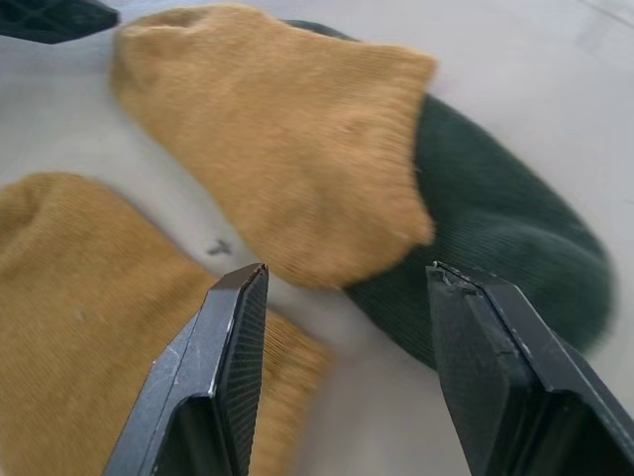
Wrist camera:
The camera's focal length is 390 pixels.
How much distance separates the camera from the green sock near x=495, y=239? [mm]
122 mm
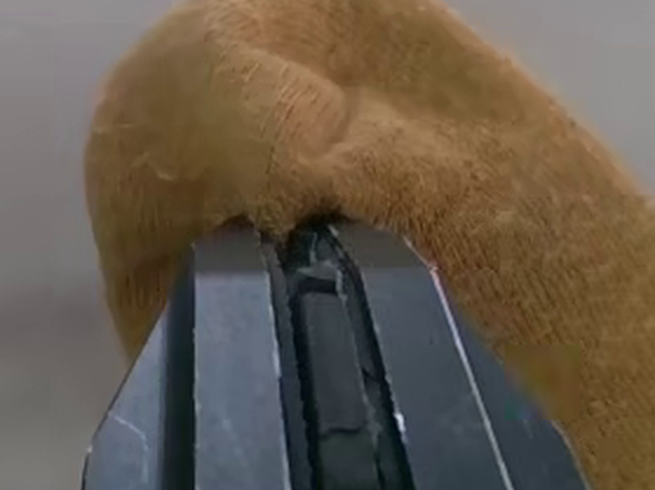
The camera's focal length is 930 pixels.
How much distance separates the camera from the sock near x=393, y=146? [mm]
110 mm
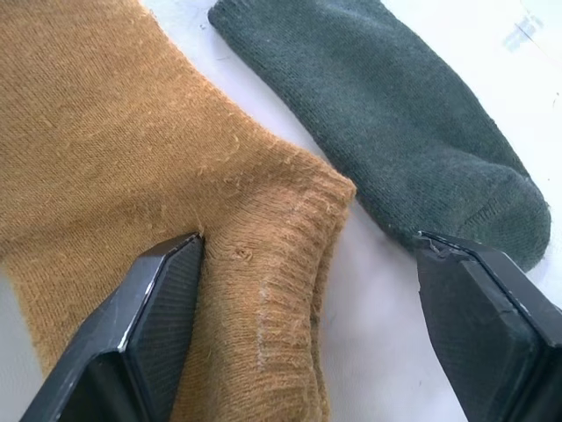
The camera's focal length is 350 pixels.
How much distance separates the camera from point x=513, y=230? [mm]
117 mm
